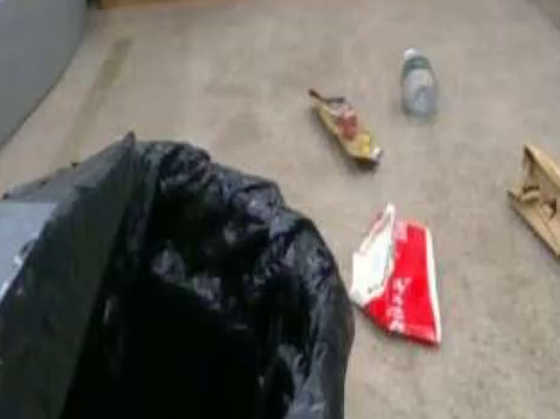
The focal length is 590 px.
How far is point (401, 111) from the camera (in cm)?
102.8
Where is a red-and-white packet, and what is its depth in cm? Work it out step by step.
Location: (393, 263)
Edges: (384, 209), (398, 334)
Size in pixels = sqrt((398 - 384)^2 + (334 - 209)^2) = 126 px
Physical size: about 14.2 cm
Distance = focal length * physical size / size in pixels = 590 * 14.2 / 126 = 66.5 cm
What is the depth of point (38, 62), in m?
1.114
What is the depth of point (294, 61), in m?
1.213
